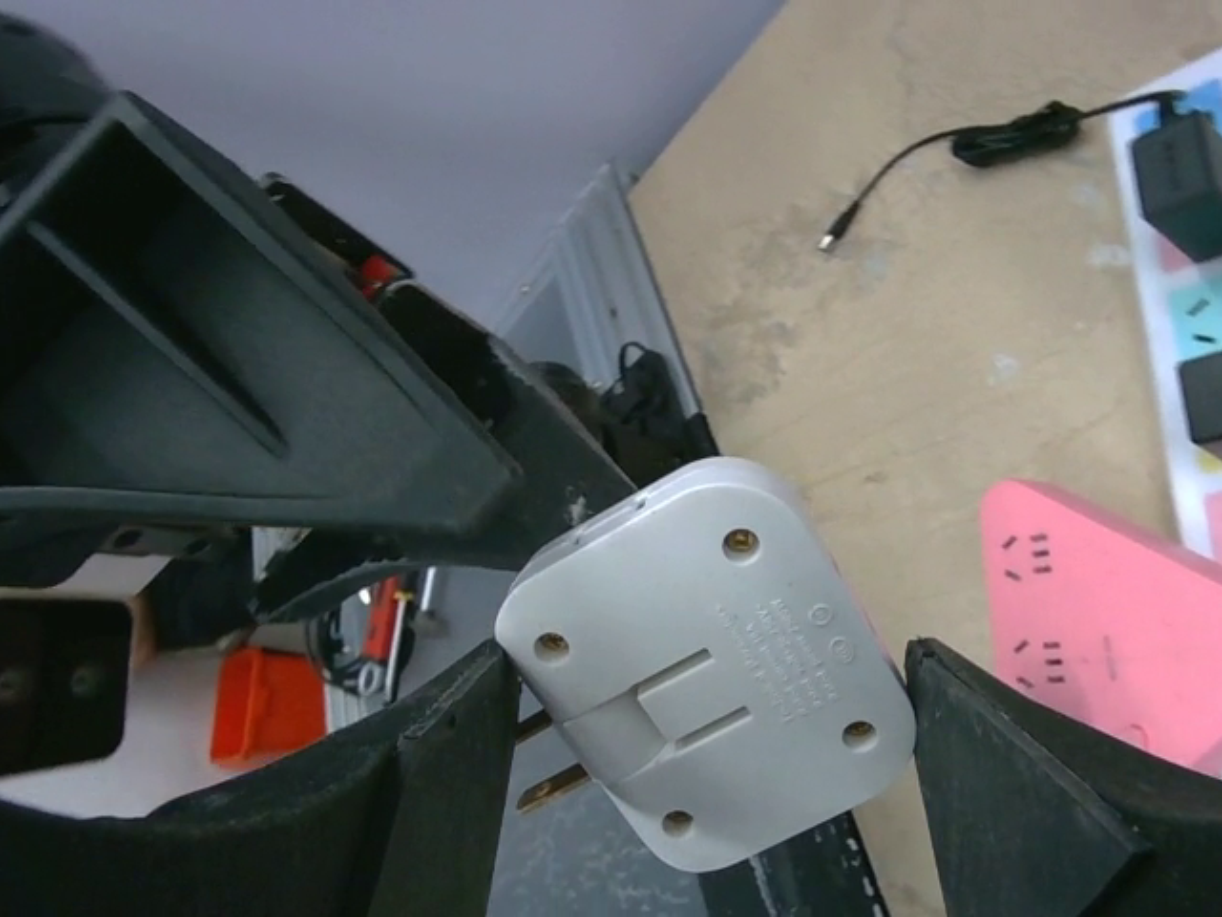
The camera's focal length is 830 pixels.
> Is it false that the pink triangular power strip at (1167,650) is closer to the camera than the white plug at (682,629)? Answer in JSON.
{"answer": "yes"}
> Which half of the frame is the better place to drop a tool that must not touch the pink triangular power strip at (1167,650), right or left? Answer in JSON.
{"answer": "left"}
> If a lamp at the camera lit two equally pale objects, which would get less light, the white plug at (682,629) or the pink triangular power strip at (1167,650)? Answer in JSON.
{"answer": "the pink triangular power strip"}
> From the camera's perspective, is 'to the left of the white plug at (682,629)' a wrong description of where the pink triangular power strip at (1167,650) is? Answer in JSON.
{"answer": "yes"}
